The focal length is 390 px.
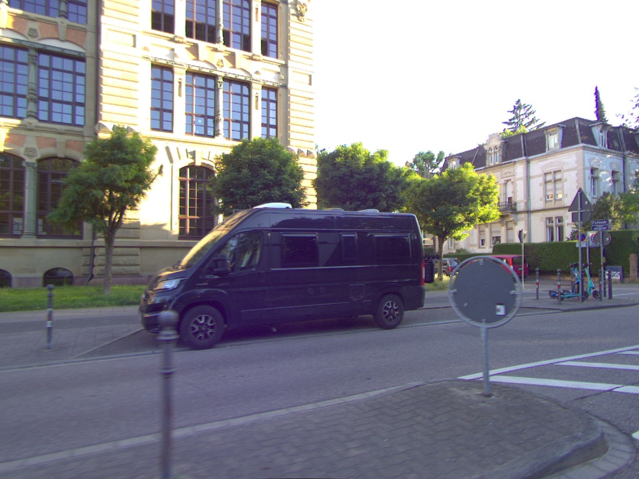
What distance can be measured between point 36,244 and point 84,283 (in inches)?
122

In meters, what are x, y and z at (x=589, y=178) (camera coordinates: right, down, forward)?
(23.16, -5.06, 34.79)

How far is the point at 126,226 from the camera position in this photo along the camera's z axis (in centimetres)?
1712

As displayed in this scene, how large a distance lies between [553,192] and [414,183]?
22.5m

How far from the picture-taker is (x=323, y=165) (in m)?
16.6

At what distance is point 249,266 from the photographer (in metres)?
7.10

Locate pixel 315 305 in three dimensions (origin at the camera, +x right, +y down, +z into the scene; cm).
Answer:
(-8, 127, 778)

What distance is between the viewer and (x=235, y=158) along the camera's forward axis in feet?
46.1

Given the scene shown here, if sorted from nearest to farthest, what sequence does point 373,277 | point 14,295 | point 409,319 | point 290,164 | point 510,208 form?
1. point 373,277
2. point 409,319
3. point 14,295
4. point 290,164
5. point 510,208

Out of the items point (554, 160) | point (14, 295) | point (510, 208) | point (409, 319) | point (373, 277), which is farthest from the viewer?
point (510, 208)

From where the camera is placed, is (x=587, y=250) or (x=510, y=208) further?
(x=510, y=208)

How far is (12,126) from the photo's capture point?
638 inches

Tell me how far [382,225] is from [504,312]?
16.1 ft

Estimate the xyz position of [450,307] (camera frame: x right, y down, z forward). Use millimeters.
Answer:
(1386, 690, 4218)

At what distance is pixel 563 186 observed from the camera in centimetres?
3469

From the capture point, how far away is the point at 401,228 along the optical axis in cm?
882

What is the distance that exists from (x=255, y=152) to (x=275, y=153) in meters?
0.80

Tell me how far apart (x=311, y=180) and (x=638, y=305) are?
12.4 m

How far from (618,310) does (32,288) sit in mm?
18147

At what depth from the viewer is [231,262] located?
22.8ft

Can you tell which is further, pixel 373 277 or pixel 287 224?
pixel 373 277

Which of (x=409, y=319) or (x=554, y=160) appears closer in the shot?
(x=409, y=319)

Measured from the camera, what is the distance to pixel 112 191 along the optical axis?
1215 cm
